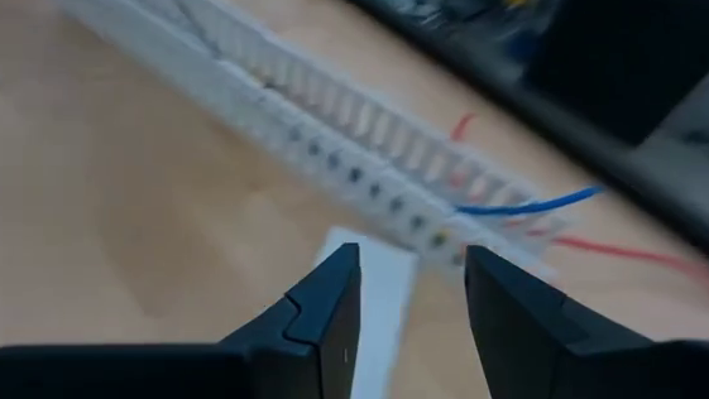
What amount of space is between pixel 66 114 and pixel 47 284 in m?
0.123

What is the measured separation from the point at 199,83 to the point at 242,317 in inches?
6.76

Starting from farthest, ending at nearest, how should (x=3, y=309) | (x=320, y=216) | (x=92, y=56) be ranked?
(x=92, y=56) → (x=320, y=216) → (x=3, y=309)

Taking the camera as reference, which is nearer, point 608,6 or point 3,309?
point 3,309

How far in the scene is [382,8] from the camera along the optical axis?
413 mm

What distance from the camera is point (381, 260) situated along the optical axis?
225mm

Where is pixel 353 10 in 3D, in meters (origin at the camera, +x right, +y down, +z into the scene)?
(-0.001, -0.198, 0.426)

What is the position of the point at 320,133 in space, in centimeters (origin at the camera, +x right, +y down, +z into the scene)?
(-2.0, -3.8, 23.8)

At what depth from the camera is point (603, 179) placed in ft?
1.031

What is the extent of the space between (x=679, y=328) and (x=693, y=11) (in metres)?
1.671

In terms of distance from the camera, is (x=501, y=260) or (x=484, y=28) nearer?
(x=501, y=260)

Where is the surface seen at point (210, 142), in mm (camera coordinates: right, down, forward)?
(-93, -37, 267)

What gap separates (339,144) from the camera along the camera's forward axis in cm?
23.4

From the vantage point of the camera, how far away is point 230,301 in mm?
200

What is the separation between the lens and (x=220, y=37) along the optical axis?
0.321 m

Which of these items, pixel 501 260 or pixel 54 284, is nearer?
pixel 501 260

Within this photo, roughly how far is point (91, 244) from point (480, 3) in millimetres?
2573

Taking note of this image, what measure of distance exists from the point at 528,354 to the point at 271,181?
206 mm

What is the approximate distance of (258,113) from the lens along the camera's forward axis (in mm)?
264

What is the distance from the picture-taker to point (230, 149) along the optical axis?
0.872 feet

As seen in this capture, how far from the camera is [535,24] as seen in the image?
2.265 m

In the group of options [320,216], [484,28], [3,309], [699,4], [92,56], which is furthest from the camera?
[484,28]

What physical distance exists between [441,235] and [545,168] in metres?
0.142
